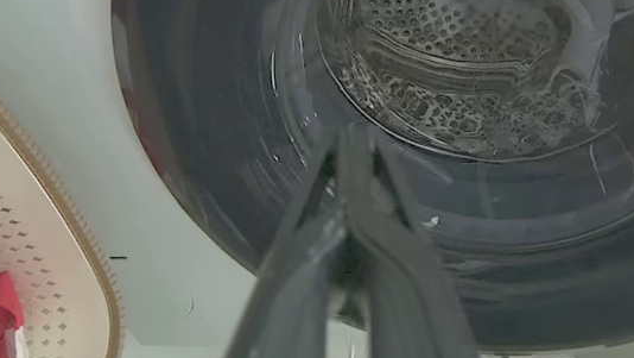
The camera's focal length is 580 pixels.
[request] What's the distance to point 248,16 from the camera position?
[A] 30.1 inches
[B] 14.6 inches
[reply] B
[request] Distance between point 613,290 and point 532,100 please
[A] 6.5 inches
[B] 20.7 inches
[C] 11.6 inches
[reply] A
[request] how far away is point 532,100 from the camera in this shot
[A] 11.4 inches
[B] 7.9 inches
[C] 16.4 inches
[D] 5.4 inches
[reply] C
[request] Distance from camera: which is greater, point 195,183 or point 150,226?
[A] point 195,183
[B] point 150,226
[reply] B
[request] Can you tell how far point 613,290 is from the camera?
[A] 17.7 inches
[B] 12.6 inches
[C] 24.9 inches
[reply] A
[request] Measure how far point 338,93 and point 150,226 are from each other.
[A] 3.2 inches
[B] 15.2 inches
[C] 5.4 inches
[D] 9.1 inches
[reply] D
